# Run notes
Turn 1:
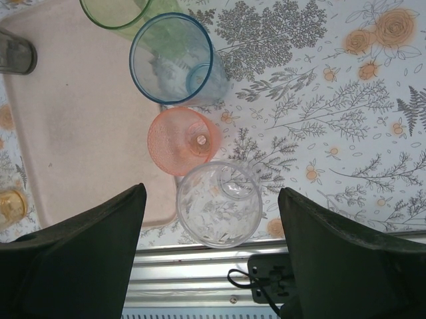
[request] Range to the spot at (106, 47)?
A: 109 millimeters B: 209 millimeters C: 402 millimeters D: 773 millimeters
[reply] C
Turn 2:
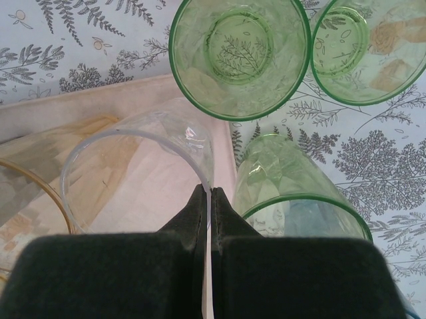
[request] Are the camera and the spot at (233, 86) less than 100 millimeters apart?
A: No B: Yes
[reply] A
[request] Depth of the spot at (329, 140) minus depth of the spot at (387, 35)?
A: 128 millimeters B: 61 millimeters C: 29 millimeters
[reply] B
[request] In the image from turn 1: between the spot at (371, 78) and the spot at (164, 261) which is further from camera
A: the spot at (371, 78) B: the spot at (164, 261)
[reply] B
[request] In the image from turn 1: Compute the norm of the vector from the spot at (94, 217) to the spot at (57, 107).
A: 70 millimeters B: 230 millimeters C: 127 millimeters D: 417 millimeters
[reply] D
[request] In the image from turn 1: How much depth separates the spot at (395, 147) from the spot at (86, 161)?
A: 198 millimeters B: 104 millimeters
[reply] B
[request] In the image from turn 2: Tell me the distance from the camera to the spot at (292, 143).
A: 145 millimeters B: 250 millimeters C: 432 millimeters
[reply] B
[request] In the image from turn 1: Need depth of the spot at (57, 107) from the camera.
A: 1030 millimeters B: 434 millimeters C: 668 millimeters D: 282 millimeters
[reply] B
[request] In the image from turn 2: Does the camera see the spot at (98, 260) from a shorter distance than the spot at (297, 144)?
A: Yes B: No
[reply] A
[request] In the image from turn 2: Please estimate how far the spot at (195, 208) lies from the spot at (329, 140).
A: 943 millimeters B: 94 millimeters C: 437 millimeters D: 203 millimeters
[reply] D
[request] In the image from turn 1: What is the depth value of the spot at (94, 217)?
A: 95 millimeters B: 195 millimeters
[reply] A
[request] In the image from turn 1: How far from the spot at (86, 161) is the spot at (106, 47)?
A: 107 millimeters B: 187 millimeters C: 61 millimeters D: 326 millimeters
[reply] B
